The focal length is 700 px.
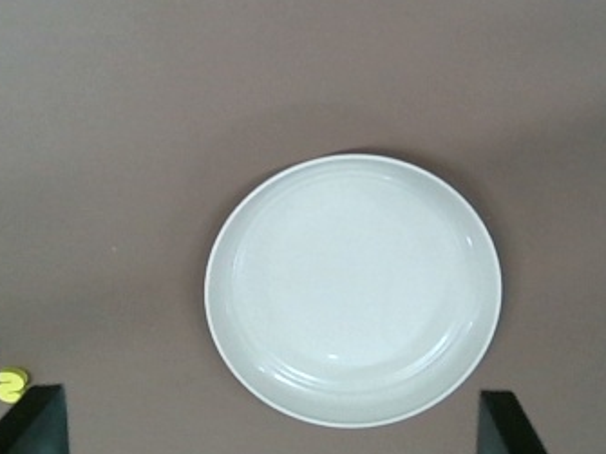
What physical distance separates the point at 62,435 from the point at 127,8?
1.119 ft

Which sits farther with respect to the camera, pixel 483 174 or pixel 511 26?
pixel 483 174

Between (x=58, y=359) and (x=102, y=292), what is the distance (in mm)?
64

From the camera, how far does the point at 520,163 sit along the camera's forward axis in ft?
1.52

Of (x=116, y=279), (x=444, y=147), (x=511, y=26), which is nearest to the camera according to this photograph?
(x=511, y=26)

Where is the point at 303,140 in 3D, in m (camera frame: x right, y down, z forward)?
(0.000, -0.058, 0.463)

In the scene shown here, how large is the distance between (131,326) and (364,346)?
0.547ft

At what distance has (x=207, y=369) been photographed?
523 millimetres

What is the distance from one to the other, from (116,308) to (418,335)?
0.704ft

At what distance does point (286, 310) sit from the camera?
0.50m

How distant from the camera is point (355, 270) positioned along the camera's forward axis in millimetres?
490

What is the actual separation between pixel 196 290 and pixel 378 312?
0.13 meters

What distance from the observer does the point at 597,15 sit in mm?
430

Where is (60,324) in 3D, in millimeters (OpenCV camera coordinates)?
(-173, 69, 514)

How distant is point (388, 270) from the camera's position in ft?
1.61

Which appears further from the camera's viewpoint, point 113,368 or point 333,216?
point 113,368

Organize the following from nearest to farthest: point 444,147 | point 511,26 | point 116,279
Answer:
point 511,26 < point 444,147 < point 116,279

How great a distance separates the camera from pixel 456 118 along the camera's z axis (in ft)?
1.49

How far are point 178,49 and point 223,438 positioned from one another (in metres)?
0.29

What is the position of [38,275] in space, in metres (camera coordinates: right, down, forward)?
(-0.185, 0.033, 0.502)

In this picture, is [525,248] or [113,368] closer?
[525,248]

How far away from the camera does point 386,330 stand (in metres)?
0.50

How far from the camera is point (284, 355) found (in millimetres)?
510
